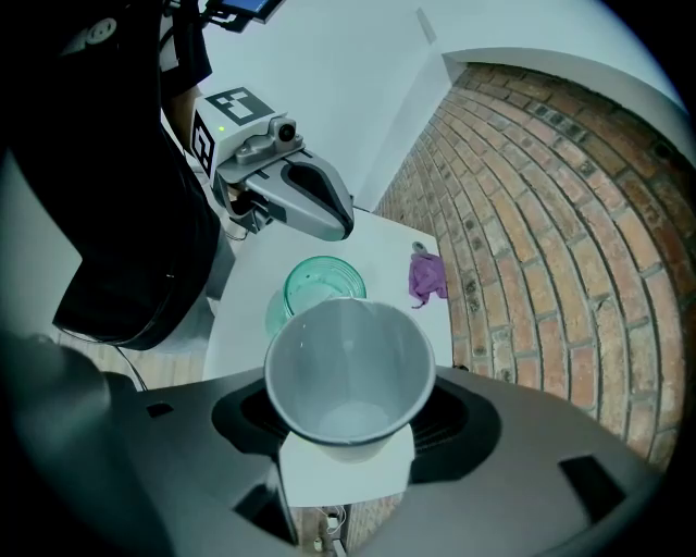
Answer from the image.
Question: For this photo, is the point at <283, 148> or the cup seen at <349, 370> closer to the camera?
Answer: The cup seen at <349, 370>

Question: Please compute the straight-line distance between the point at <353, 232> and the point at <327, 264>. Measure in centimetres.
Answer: 36.5 centimeters

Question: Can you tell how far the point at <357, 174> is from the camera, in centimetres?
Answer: 126.2 centimeters

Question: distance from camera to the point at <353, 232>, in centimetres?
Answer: 47.6 centimeters

